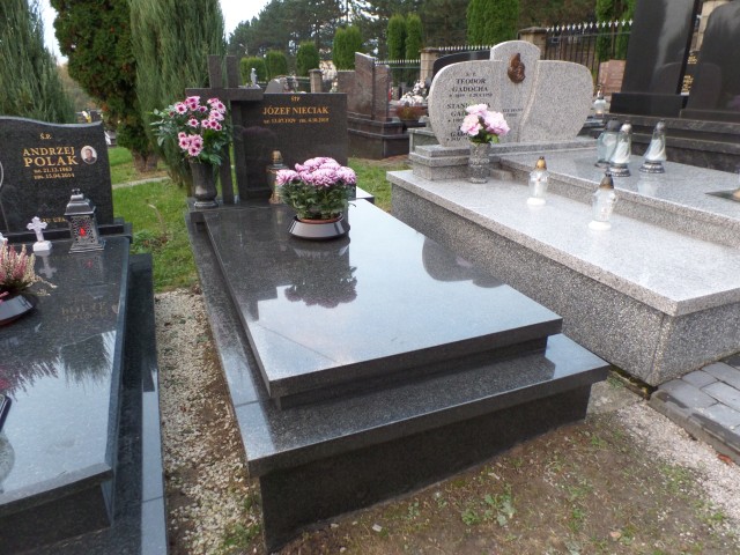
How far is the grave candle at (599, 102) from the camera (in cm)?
456.7
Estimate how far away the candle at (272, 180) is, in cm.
281.6
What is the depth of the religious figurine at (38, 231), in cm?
248.7
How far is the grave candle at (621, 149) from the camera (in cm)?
314.7
